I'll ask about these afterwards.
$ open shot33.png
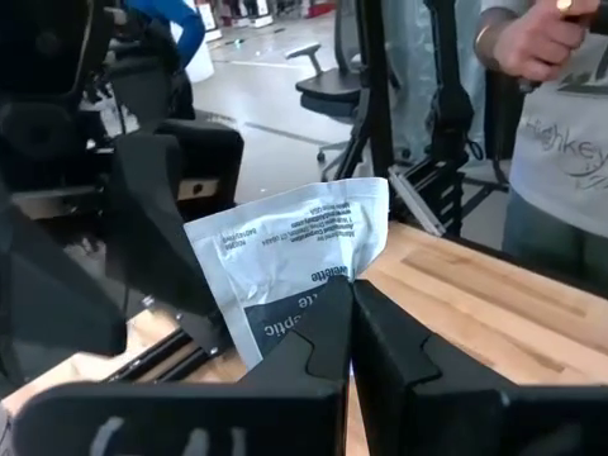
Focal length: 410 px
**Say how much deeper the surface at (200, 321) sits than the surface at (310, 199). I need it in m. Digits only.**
0.524

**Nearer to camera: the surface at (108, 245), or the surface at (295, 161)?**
surface at (108, 245)

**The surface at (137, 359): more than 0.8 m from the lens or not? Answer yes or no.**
No

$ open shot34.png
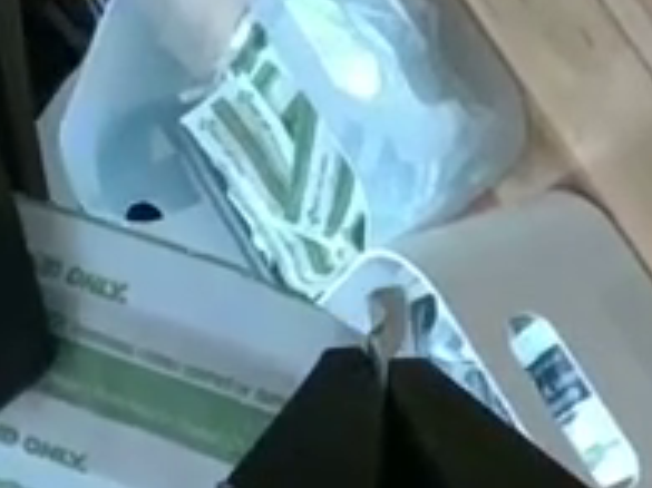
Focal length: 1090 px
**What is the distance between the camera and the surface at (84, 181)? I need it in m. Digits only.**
0.498

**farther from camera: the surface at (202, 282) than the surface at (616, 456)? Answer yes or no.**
No

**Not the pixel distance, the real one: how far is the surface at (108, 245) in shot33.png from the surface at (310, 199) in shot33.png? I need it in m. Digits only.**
0.103

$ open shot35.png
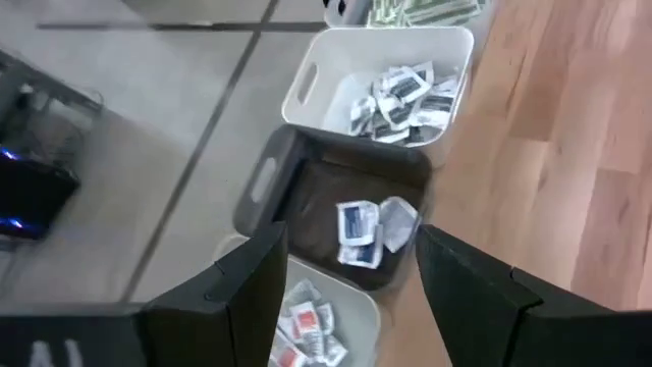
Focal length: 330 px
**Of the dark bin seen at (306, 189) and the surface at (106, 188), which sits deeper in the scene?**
surface at (106, 188)

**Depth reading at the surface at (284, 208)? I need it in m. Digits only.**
0.434

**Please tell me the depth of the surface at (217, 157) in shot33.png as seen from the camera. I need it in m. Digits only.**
0.202

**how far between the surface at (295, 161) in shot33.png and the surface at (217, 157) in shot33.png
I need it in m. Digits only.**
2.959

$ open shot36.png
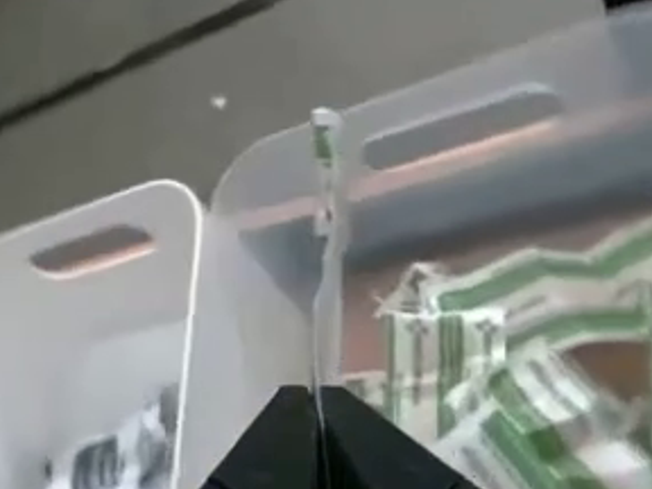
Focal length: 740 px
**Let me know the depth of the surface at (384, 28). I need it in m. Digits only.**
1.583

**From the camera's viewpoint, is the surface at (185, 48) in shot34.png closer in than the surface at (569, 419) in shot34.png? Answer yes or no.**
No

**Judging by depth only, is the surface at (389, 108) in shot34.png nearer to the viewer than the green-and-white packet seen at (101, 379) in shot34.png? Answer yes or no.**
No

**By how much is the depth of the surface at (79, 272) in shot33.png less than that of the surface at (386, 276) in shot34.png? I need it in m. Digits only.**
0.236

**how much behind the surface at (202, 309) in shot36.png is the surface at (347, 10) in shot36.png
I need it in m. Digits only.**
1.463

